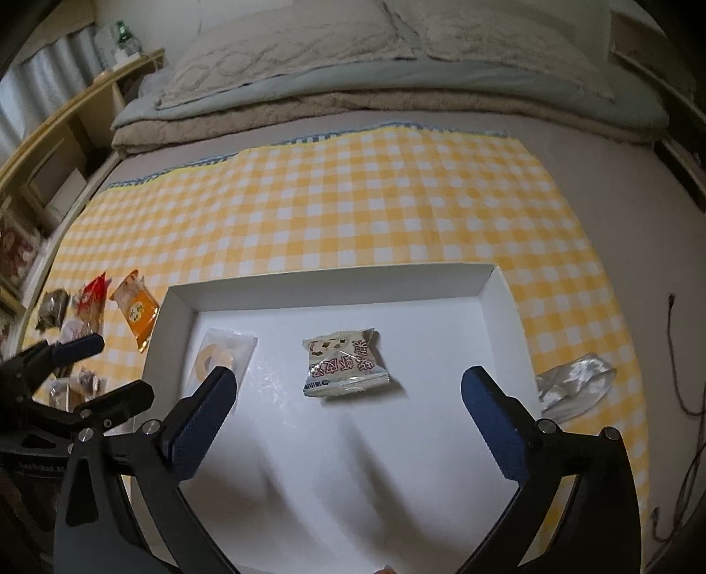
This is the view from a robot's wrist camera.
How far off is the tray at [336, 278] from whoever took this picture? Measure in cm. Approximately 22.0 cm
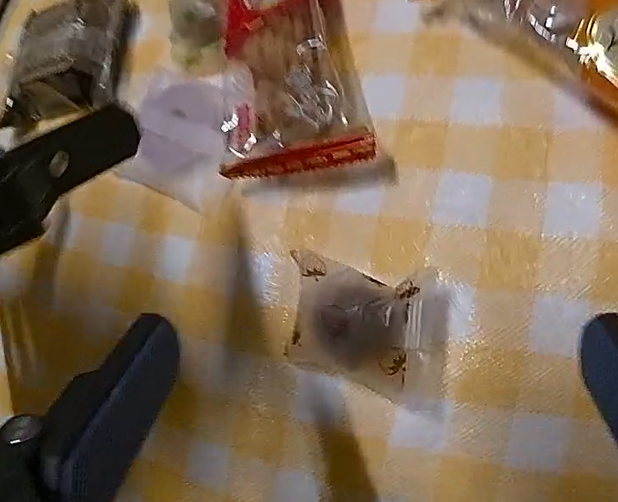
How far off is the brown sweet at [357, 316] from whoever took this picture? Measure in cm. Approximately 15.9 cm
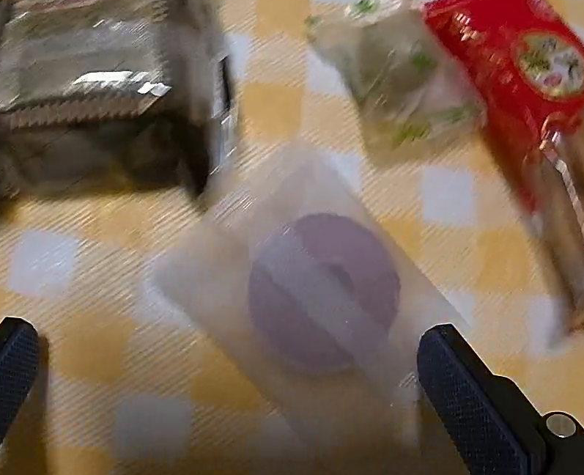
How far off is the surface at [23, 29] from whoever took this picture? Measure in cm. Approximately 10.2 cm
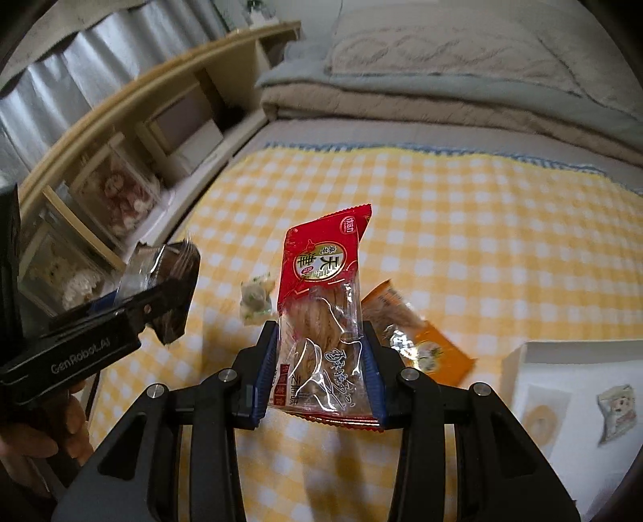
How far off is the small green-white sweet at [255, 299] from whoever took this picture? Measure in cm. Approximately 25.9 cm
